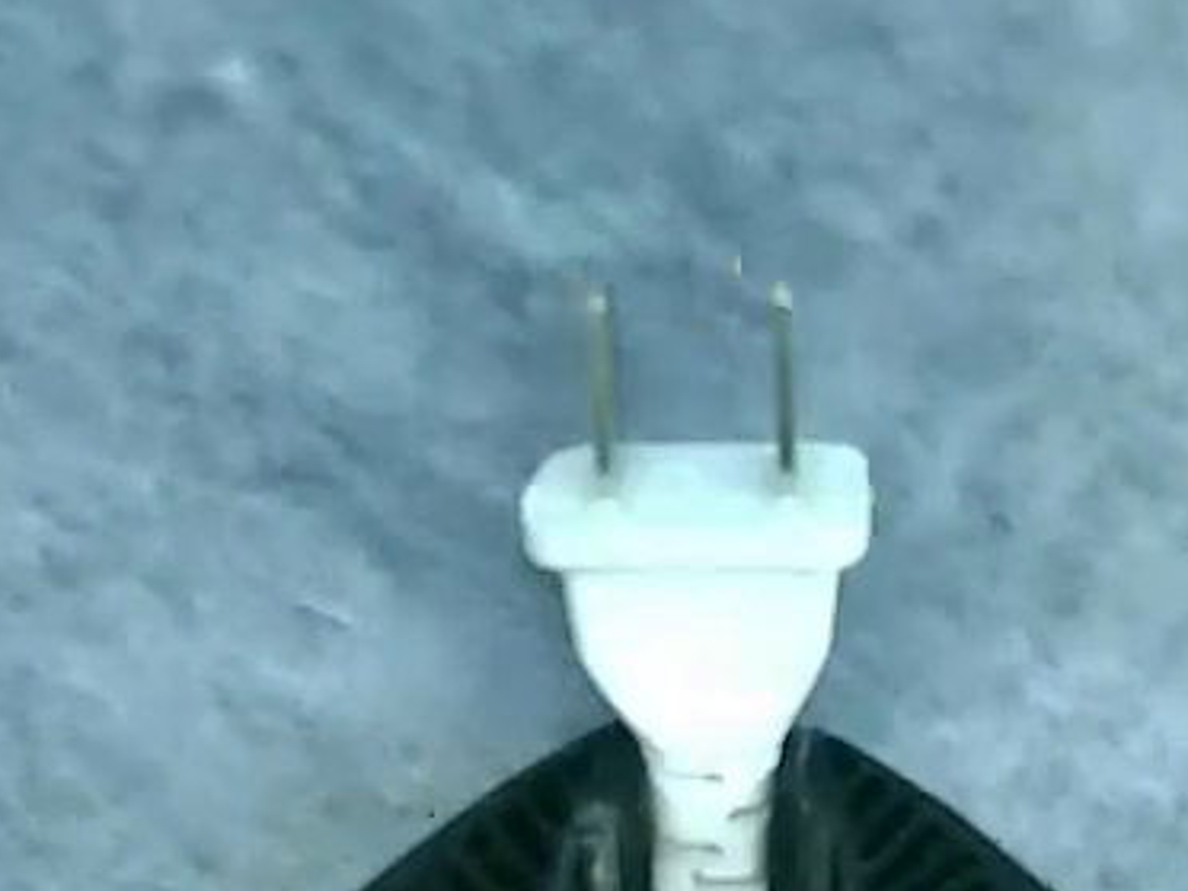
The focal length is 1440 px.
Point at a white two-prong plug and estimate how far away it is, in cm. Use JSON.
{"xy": [700, 557], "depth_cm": 10.2}
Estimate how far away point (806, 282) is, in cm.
10.2
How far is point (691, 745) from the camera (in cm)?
11.0
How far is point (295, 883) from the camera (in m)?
0.130
